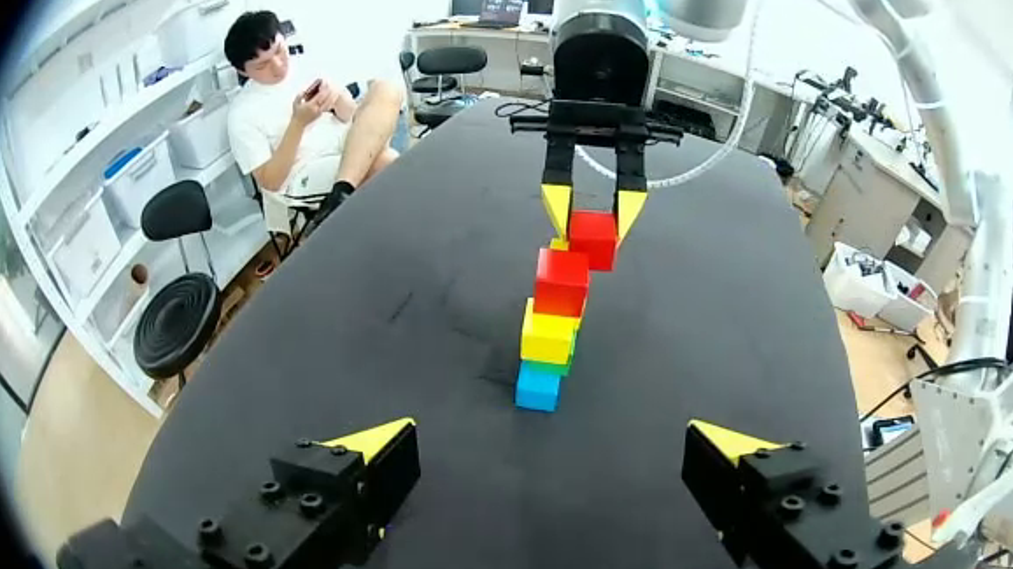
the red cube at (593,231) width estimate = 3 cm.
